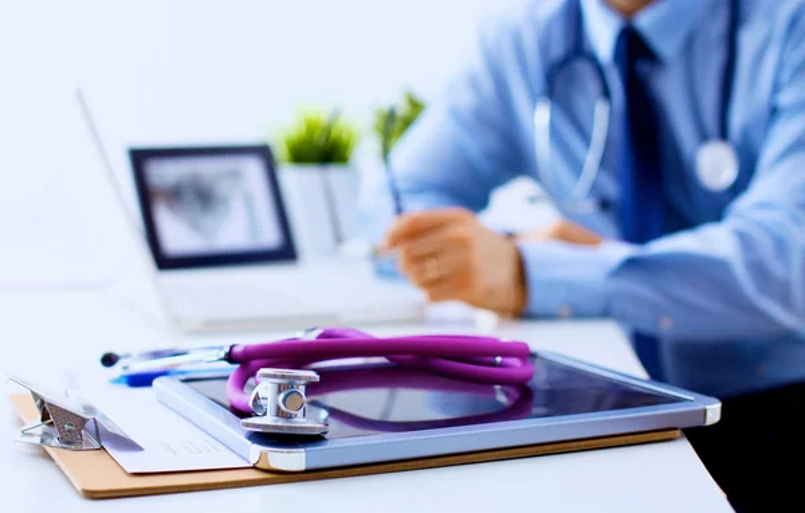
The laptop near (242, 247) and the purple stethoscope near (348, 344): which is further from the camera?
laptop
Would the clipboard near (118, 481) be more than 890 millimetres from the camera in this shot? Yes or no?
No
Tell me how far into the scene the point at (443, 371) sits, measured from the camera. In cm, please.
68.7
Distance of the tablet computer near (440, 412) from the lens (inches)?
24.8
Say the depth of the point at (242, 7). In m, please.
1.890
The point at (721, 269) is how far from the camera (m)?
1.114
